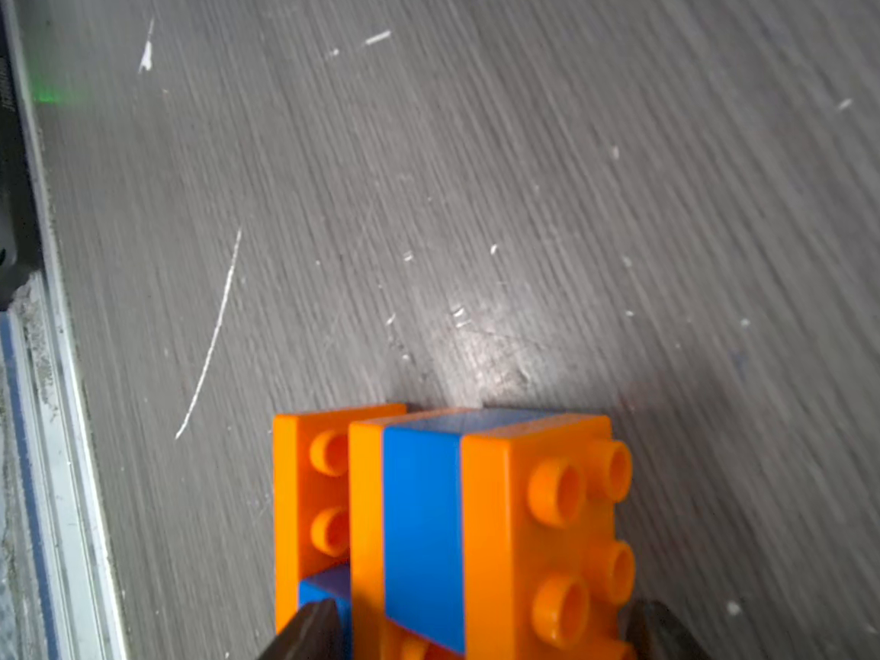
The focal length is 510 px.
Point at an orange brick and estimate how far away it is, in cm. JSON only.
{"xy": [547, 473], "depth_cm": 7.5}
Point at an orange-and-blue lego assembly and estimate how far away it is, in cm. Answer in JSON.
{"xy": [486, 571], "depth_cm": 7.4}
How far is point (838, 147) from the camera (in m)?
0.09
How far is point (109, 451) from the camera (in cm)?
21.7
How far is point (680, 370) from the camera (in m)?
0.10
